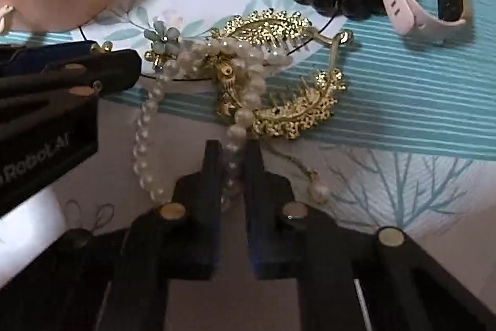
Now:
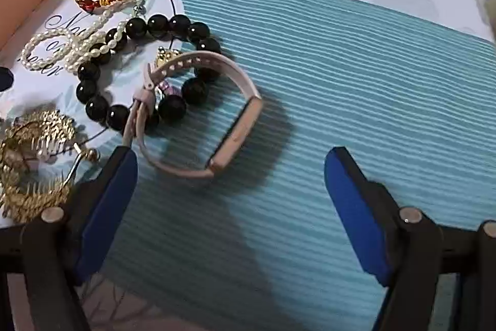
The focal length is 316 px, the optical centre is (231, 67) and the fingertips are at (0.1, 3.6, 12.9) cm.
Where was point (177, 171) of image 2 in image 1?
[445, 23]
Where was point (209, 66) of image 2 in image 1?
out of view
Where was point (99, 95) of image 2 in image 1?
out of view
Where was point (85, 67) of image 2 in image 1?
out of view
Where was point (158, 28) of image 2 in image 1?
out of view
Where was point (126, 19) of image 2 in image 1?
out of view
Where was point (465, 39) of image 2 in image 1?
out of view
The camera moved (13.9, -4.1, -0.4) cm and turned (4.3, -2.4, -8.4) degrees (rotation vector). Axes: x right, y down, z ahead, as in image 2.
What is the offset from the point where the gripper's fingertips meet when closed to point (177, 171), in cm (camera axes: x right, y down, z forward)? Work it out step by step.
Same point in image 1: (445, 23)
Lens distortion: too large to triangulate
Estimated depth ≈ 13.1 cm
Right of the camera ≈ -2.3 cm
Down from the camera ≈ 4.5 cm
Offset = (right, down, depth) - fingertips = (-2.3, 4.5, 13.1) - (0.1, 3.6, 12.9) = (-2.4, 0.9, 0.2) cm
Between the fingers? maybe
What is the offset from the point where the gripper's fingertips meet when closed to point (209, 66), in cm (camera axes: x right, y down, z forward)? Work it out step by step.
Same point in image 1: out of view, so can't triangulate
Estimated depth ≈ 17.1 cm
Right of the camera = (x - centre x) × depth / focal length = (209 - 231) × 17.1 / 316 = -1.2 cm
Down from the camera = (y - centre y) × depth / focal length = (66 - 67) × 17.1 / 316 = -0.1 cm
Offset = (right, down, depth) - fingertips = (-1.2, -0.1, 17.1) - (0.1, 3.6, 12.9) = (-1.3, -3.7, 4.2) cm
Between the fingers? no
